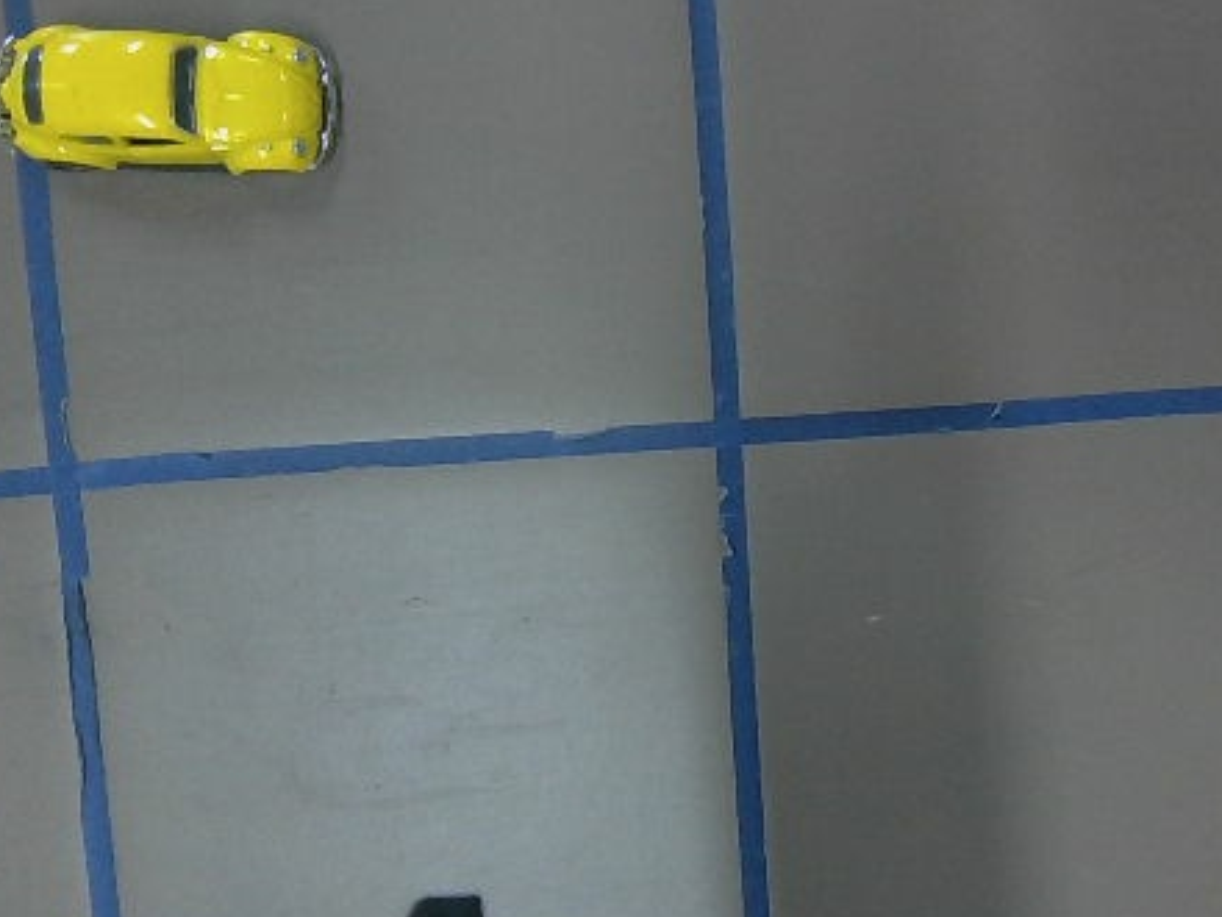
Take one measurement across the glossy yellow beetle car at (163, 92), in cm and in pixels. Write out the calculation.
Physical size ≈ 4.3 cm
Edge pixels: (161, 165), (165, 35)
Size in pixels = √((165 − 161)² + (165 − 35)²) = 130 px
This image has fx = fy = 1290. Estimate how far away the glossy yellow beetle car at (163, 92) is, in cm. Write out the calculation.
Distance = focal length × physical size ÷ size in pixels = 1290 × 4.3 ÷ 130 = 42.7 cm
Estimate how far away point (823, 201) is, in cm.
47.8
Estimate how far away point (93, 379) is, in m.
0.468
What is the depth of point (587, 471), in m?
0.480
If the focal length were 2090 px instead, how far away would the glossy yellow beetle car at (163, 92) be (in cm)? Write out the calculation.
Distance = focal length × physical size ÷ size in pixels = 2090 × 4.3 ÷ 130 = 69.1 cm
